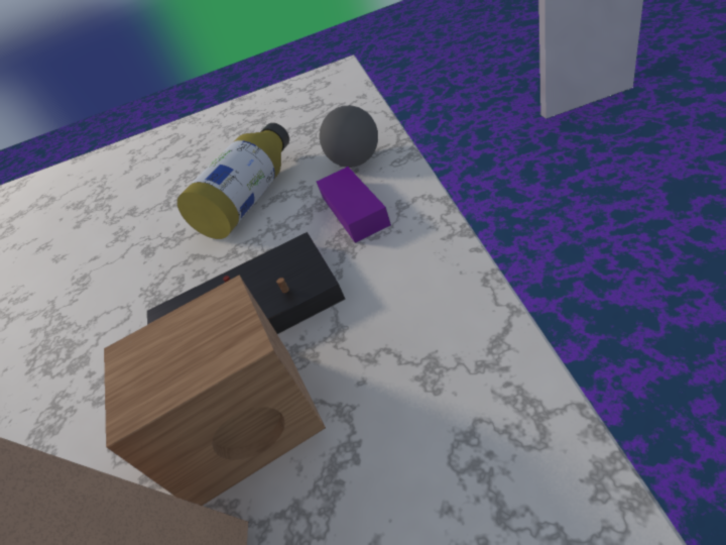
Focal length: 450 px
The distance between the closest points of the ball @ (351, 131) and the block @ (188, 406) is 201 mm.
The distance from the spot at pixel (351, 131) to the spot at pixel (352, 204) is 82 mm.
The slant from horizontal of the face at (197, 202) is 90°.
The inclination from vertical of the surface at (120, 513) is 20°.
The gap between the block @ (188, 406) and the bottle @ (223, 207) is 153 mm.
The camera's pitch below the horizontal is 41°.
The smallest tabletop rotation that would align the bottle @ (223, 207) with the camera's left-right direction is 69°.
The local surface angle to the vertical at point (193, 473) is 0°.
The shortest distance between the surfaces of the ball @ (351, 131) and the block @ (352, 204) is 10 mm.
